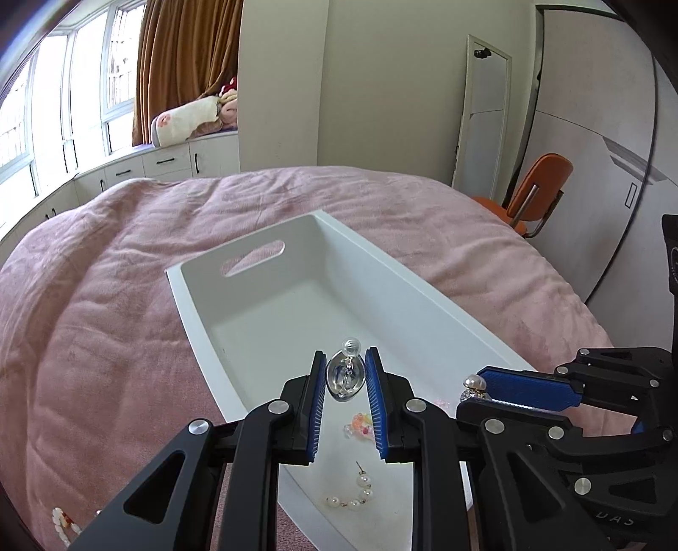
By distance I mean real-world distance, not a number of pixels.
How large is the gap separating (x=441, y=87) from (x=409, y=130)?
0.346 meters

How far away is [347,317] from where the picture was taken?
30.5 centimetres

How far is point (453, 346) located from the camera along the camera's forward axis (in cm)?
19.6

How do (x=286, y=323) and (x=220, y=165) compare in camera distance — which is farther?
(x=220, y=165)

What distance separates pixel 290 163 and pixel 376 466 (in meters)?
1.257

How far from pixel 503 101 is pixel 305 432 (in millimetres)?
1970

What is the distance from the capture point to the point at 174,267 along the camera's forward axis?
0.210 m

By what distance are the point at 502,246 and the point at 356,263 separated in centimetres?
34.8

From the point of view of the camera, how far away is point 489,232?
18.56 inches

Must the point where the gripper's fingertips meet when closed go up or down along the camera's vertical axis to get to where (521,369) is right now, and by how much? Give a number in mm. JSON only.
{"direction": "down", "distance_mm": 21}

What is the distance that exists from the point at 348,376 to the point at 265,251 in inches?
9.09

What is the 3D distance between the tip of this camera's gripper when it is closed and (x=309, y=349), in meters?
0.149

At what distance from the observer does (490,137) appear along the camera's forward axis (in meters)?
1.285

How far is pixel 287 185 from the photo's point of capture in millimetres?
587

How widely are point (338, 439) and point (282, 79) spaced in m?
1.273

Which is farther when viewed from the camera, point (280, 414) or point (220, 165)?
point (220, 165)

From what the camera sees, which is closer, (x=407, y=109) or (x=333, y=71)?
(x=333, y=71)

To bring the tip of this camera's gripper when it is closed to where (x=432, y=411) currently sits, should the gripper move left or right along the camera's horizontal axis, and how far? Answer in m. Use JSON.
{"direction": "right", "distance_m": 0.029}

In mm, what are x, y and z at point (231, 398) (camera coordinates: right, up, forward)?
(-64, -61, 132)

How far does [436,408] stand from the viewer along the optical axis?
0.247 feet

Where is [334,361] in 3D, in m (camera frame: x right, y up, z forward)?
(-0.003, -0.031, 0.115)

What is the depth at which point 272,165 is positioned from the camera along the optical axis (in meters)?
1.123

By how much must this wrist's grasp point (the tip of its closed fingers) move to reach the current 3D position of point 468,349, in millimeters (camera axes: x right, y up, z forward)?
(99, -9, 53)

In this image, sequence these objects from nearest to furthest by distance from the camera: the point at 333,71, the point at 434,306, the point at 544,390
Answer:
the point at 544,390, the point at 434,306, the point at 333,71

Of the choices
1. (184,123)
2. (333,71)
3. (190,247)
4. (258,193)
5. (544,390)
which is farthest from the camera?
(184,123)

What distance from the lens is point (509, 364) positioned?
0.511ft

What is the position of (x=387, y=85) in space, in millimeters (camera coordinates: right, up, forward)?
(231, 1034, 979)
